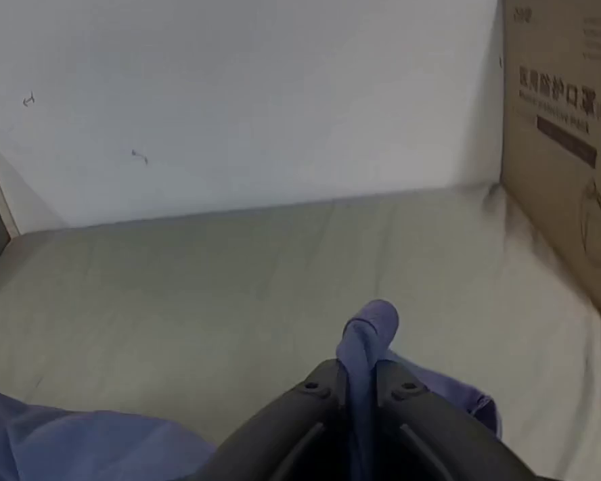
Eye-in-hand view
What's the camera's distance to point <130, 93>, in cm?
~86.6 centimetres
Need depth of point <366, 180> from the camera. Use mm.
~937 millimetres
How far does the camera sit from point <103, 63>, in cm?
~82.8 centimetres
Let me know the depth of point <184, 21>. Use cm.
~76.7 centimetres
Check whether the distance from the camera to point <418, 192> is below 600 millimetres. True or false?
False
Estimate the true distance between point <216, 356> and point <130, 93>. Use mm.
~689 millimetres
